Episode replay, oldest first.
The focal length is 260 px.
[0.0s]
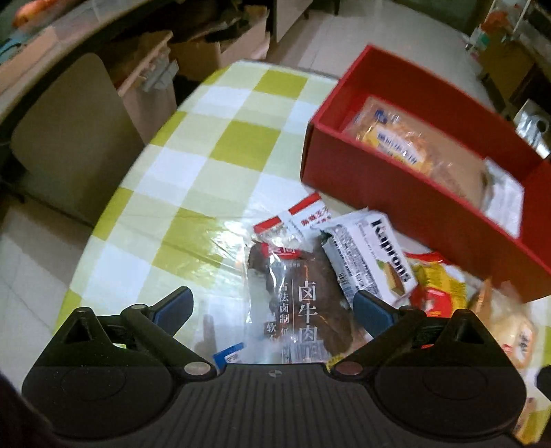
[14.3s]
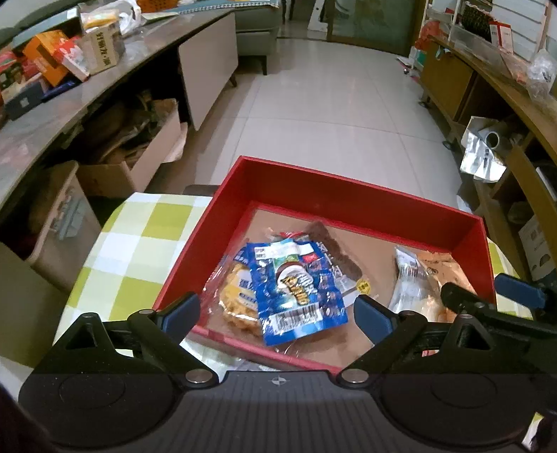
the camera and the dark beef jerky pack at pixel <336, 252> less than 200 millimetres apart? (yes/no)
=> No
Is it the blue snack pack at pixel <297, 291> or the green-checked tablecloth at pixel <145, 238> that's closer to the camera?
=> It's the blue snack pack.
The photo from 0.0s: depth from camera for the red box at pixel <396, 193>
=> The camera is 172 millimetres from the red box at pixel <396, 193>.
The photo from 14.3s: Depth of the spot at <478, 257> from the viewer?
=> That's 217 millimetres.
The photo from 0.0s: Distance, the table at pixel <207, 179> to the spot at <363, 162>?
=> Looks like 134 millimetres.
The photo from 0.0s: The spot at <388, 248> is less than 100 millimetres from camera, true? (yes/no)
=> No
